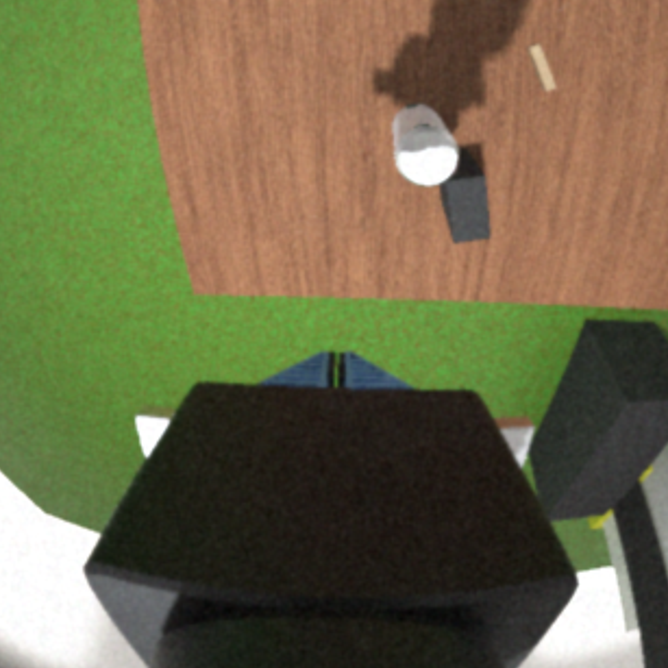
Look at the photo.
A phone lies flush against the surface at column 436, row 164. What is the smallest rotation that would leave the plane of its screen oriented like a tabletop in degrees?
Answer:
1°.
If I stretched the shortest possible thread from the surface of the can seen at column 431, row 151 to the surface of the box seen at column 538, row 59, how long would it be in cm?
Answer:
12.4 cm.
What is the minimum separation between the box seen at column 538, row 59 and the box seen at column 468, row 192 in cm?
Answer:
11.4 cm.
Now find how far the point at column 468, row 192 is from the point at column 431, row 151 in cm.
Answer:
6.8 cm.
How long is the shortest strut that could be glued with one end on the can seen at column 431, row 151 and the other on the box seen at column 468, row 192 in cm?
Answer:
0.9 cm.
